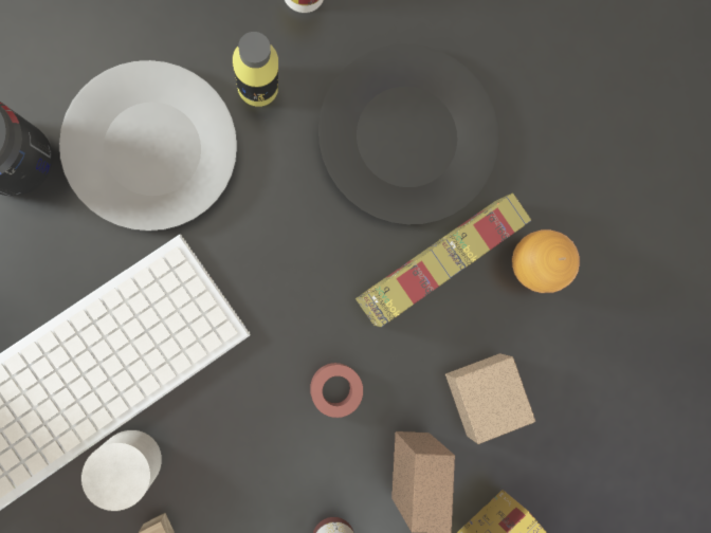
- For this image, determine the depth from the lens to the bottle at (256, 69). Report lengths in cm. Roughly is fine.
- 54 centimeters or so.
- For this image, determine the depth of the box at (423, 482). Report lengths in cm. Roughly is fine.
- 53 centimeters or so.
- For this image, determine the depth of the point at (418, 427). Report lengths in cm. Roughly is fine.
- 62 centimeters or so.
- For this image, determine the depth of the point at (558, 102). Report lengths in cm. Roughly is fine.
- 67 centimeters or so.
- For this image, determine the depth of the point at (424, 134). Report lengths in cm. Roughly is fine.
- 64 centimeters or so.
